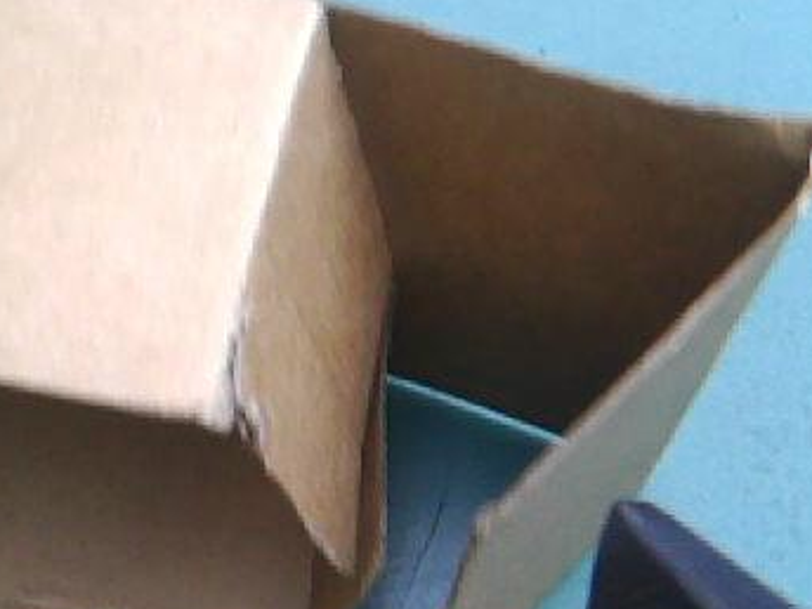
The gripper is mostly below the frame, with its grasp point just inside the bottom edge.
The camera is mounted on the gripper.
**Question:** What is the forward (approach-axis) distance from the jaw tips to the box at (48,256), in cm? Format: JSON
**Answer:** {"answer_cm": 10.3}

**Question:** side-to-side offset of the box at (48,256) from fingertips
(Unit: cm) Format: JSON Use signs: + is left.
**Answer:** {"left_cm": 3.7}

